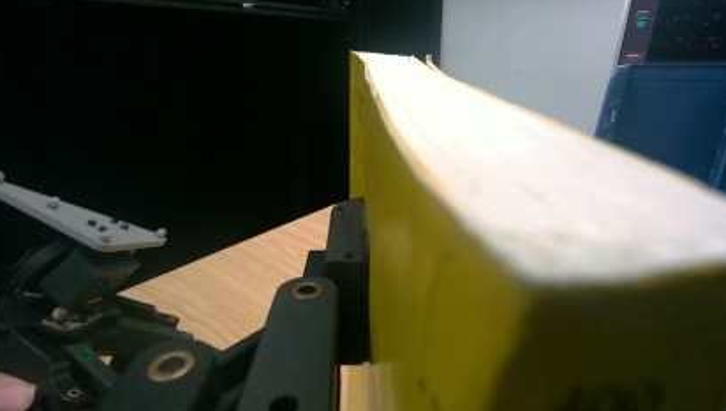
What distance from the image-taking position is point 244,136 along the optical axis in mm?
1405

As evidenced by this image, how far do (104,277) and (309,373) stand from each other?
21.2 centimetres

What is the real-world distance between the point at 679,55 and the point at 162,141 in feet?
6.034

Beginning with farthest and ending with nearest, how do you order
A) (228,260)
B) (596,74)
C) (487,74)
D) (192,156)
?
(487,74) > (596,74) > (192,156) > (228,260)

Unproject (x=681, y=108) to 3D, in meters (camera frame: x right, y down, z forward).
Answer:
(0.295, -0.090, 0.353)

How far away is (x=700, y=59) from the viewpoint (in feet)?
4.539

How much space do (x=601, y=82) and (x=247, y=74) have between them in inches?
54.61

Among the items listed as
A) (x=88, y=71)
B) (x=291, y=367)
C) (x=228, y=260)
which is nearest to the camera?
(x=291, y=367)

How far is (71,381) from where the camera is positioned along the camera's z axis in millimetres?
187

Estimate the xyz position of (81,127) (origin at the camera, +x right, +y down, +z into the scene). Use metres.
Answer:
(-0.739, -0.204, 0.999)

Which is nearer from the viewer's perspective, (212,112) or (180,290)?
(180,290)

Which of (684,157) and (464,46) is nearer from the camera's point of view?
(684,157)

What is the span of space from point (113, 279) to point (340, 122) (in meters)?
1.488

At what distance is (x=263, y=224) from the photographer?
161.0cm

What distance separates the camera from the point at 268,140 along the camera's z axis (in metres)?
1.500

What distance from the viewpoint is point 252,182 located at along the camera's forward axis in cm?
149.7

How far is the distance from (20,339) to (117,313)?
54 millimetres

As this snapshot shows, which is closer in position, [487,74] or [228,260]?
[228,260]

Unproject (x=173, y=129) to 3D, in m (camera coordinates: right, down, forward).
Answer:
(-0.592, -0.237, 1.193)

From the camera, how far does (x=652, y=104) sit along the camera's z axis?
0.364 metres

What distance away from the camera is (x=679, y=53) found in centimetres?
140.8

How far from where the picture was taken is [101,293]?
23.5cm

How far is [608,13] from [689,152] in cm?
146.4
